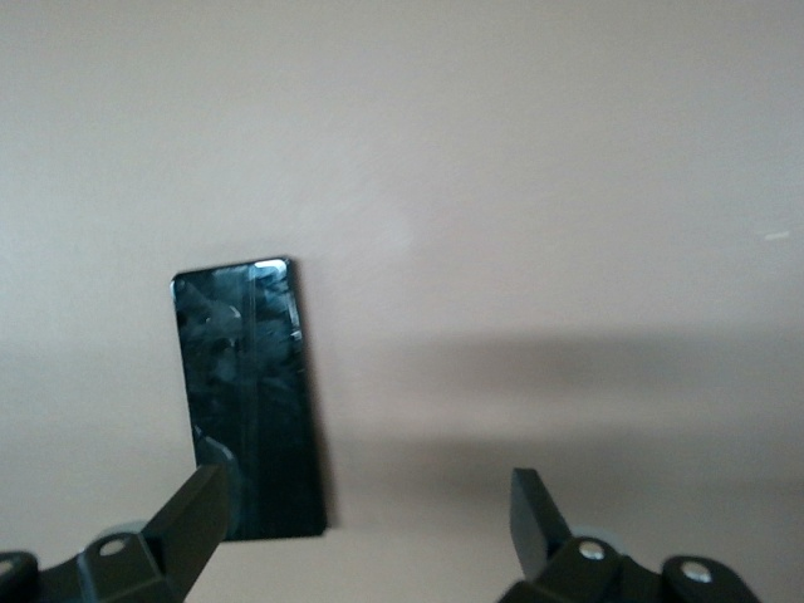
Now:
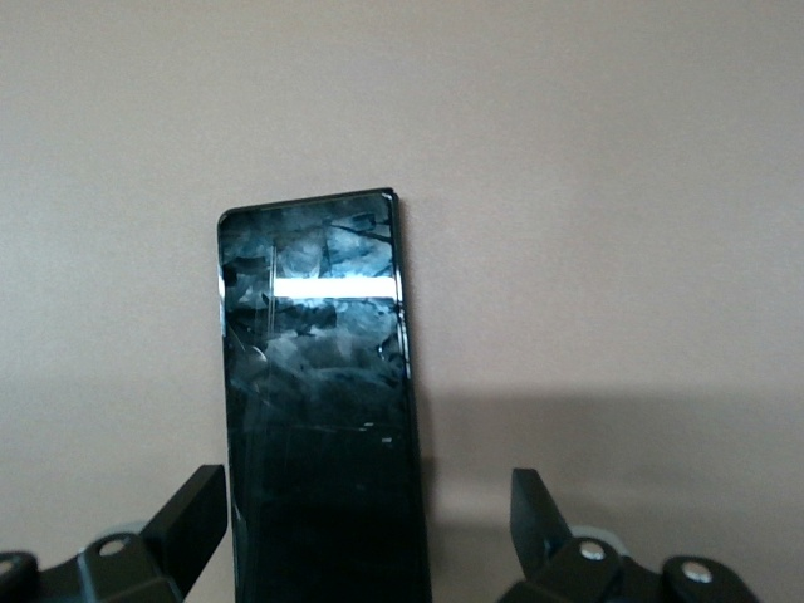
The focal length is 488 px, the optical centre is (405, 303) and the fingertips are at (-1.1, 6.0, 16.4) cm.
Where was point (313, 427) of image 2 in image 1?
[245, 415]
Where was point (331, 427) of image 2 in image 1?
[256, 415]
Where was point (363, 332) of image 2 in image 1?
[272, 353]
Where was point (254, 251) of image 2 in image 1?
[197, 302]
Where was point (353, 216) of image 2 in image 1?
[262, 275]
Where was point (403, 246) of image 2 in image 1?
[299, 290]
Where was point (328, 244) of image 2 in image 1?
[246, 295]
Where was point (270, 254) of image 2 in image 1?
[208, 304]
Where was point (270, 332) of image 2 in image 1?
[213, 355]
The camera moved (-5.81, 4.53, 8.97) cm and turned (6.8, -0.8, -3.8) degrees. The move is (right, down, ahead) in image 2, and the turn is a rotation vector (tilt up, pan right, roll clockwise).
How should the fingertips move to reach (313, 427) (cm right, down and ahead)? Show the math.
Same point in image 1: (245, 415)
Lens distortion: small
Without the rotation = (245, 415) rotated by (-6.8, 0.8, 3.8) degrees = (238, 466)
Parallax in x = 238 − 313 = -75 px
Pixels from centre = 238 − 405 = -167 px
Depth = (focal length × move right − pixels from centre × move ahead) ÷ parallax = (488 × (-5.81) − (-167) × 8.97) ÷ (-75) = (-2835.28 − (-1497.99)) ÷ (-75) = -1337.29 ÷ (-75) = 17.8 cm
Right of the camera = (x − centre x) × depth ÷ focal length = (313 − 405) × 17.8 ÷ 488 = -3.4 cm
Down from the camera = (y − centre y) × depth ÷ focal length = (427 − 303) × 17.8 ÷ 488 = 4.5 cm
Offset = (right, down, depth) − fingertips = (-3.4, 4.5, 17.8) − (-1.1, 6.0, 16.4) = (-2.3, -1.5, 1.4) cm
Between the fingers? no
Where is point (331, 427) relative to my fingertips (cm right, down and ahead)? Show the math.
Same point in image 1: (256, 415)
Lens distortion: small
Without the rotation = (256, 415) rotated by (-6.8, 0.8, 3.8) degrees = (249, 467)
Parallax in x = 249 − 331 = -82 px
Pixels from centre = 249 − 405 = -156 px
Depth = (focal length × move right − pixels from centre × move ahead) ÷ parallax = (488 × (-5.81) − (-156) × 8.97) ÷ (-82) = (-2835.28 − (-1399.32)) ÷ (-82) = -1435.96 ÷ (-82) = 17.5 cm
Right of the camera = (x − centre x) × depth ÷ focal length = (331 − 405) × 17.5 ÷ 488 = -2.7 cm
Down from the camera = (y − centre y) × depth ÷ focal length = (427 − 303) × 17.5 ÷ 488 = 4.4 cm
Offset = (right, down, depth) − fingertips = (-2.7, 4.4, 17.5) − (-1.1, 6.0, 16.4) = (-1.6, -1.6, 1.1) cm
Between the fingers? maybe
